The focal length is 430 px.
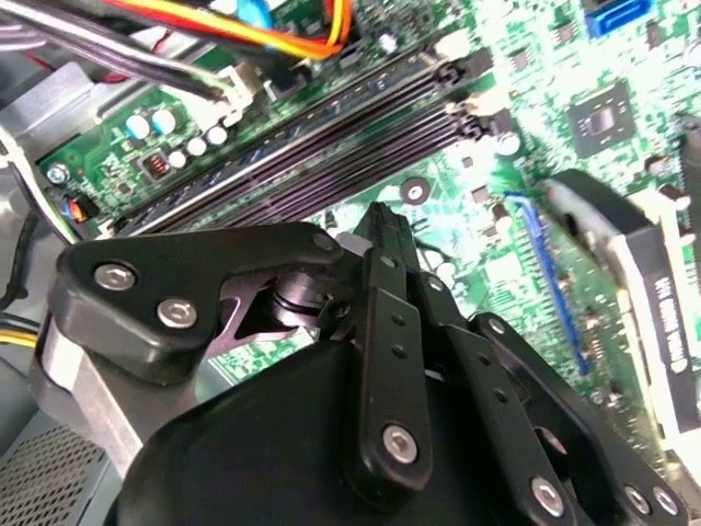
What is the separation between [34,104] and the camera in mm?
159

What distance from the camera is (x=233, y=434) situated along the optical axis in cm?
6.3

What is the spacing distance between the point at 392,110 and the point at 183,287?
103 mm

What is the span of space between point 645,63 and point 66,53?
20.6cm

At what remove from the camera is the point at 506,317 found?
0.20 m

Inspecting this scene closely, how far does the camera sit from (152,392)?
7.3cm

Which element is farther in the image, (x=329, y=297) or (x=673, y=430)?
(x=673, y=430)

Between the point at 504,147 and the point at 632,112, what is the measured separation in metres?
0.05

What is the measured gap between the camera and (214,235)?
0.10 metres

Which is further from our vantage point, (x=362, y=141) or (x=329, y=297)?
(x=362, y=141)

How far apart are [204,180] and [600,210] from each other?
0.409 ft

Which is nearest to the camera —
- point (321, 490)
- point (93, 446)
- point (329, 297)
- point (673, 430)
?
point (321, 490)

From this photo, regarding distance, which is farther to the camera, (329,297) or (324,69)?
(324,69)

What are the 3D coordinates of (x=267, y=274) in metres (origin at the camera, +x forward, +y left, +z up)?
(0.099, 0.019, -0.003)

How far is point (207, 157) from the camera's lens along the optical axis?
166 mm

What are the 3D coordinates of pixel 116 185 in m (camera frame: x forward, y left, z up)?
(0.171, 0.093, 0.030)

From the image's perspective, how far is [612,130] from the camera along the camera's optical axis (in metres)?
0.16

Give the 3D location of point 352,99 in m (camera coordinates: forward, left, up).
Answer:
(0.134, -0.001, 0.050)

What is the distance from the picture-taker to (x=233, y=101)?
13.4 cm

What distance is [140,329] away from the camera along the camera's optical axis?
0.222 feet

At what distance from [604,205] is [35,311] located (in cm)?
25.1

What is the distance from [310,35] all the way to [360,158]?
0.05 meters

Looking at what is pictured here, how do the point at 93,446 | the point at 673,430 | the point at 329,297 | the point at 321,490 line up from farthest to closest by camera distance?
the point at 93,446
the point at 673,430
the point at 329,297
the point at 321,490
